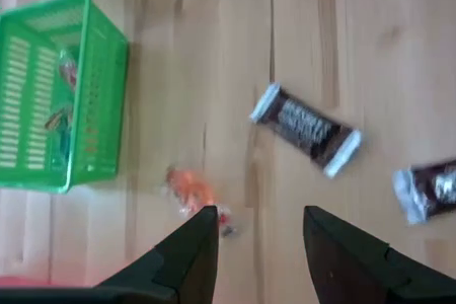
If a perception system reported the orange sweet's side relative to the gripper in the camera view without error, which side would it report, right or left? left
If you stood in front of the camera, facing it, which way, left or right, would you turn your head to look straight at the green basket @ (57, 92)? right
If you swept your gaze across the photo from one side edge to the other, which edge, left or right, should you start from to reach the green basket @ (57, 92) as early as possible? left
